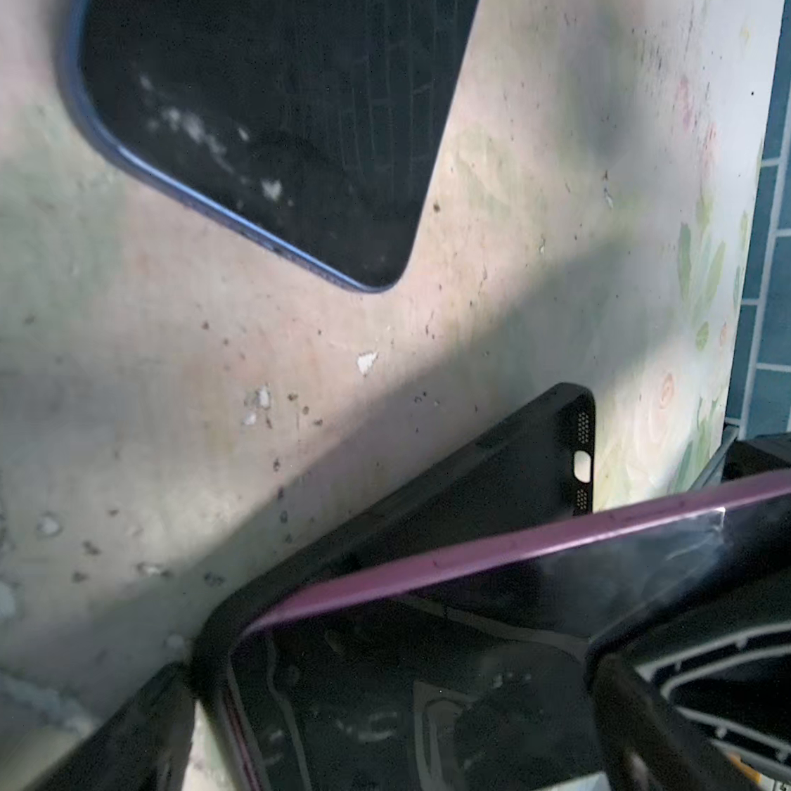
Question: Based on this wrist cam shot, is the phone at pixel (536, 547) left of where the TCP is now? Yes or no?
Answer: No.

Question: depth of the phone at pixel (536, 547)
Give it in centimetres. Just the number.
Answer: 9.6

Question: How far up or down in the gripper frame must the TCP shift to be aligned with the phone at pixel (536, 547) (centimetres)? Just the number. Positive means up.
Answer: 2.1

